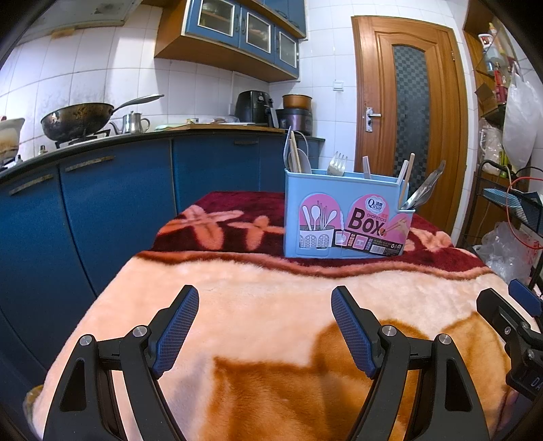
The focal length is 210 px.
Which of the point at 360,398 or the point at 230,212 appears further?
the point at 230,212

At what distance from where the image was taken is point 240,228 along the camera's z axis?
337 millimetres

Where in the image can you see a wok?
[76, 119]

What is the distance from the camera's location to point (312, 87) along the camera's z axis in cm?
135.7

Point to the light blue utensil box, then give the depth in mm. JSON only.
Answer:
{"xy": [346, 217], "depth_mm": 242}

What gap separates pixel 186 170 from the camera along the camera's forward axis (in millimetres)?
671

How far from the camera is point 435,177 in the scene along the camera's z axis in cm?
21.7

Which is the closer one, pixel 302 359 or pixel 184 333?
pixel 184 333

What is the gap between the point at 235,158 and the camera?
2.776 feet

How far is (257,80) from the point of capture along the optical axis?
4.659 feet

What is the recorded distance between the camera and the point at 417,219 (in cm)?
40.6

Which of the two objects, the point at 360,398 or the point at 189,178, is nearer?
the point at 360,398

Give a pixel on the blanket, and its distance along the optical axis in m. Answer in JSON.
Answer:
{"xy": [272, 305], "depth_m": 0.184}

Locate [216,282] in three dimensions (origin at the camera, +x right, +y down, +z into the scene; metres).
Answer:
(-0.053, 0.052, 0.211)

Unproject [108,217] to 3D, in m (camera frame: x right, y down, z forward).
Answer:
(-0.462, -0.044, 0.483)

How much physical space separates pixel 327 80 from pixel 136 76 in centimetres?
133.4

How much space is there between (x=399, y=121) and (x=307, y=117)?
2.191 ft

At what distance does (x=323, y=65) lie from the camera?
122.5 centimetres

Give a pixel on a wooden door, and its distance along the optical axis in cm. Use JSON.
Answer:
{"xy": [407, 119], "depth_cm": 102.1}

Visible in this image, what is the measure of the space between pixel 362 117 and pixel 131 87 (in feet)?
4.749

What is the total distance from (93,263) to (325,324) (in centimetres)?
64.3
